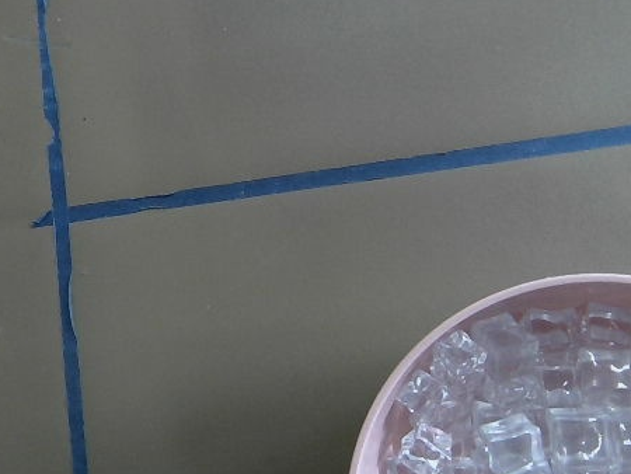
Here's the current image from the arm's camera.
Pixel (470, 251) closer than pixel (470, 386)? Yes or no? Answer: No
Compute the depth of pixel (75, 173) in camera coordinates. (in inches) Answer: 15.5
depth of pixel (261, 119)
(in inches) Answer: 15.1
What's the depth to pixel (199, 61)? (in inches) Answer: 15.3
